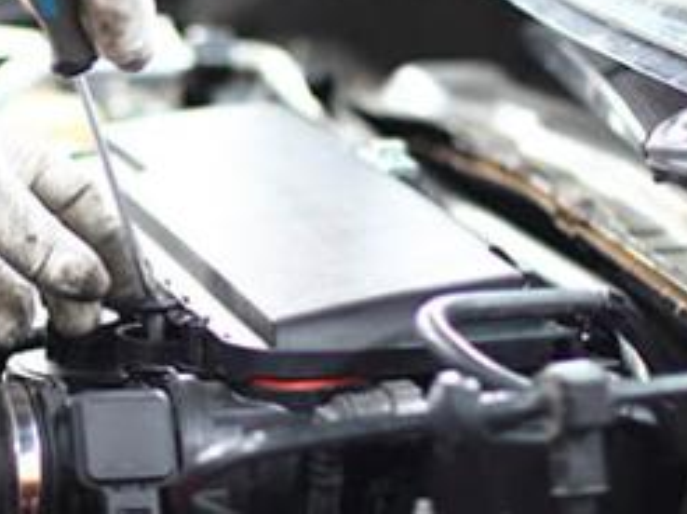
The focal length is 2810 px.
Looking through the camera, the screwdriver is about 1.3 metres away.
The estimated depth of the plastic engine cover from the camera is 1.3 metres.
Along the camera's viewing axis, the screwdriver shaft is 1.3 metres out.
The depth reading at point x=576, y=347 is 1.2 metres.
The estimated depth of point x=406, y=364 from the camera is 1.2 metres.
